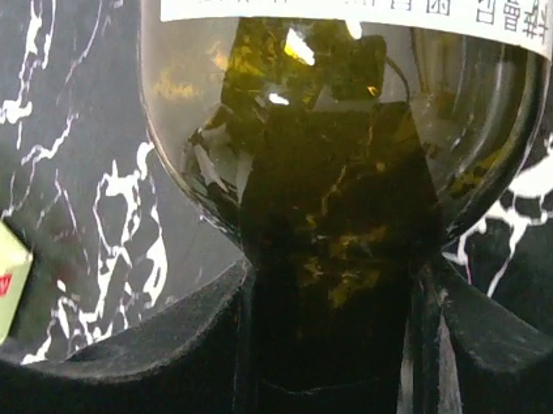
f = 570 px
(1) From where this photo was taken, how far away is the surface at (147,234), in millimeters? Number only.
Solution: 241
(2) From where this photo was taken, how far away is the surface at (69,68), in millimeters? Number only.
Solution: 262
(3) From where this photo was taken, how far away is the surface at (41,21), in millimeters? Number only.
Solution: 272
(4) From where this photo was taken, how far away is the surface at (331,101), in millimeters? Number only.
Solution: 77
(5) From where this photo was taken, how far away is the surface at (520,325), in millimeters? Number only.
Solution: 84
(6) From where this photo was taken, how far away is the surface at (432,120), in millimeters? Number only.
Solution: 79
